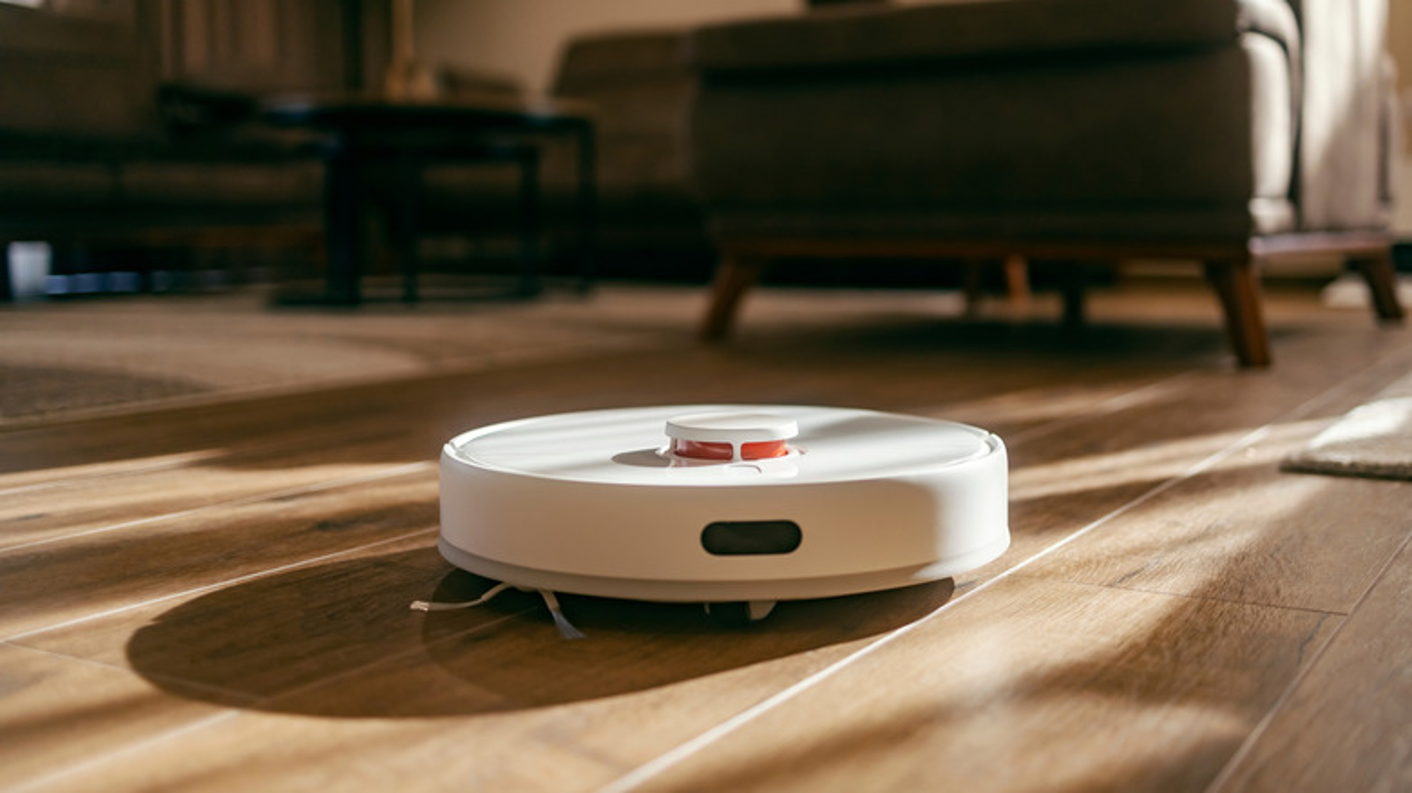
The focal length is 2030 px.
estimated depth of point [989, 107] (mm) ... 2600
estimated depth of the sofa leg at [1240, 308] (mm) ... 2488
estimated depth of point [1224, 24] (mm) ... 2431
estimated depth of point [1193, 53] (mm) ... 2467
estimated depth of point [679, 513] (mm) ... 1491
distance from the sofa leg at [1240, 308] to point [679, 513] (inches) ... 48.0
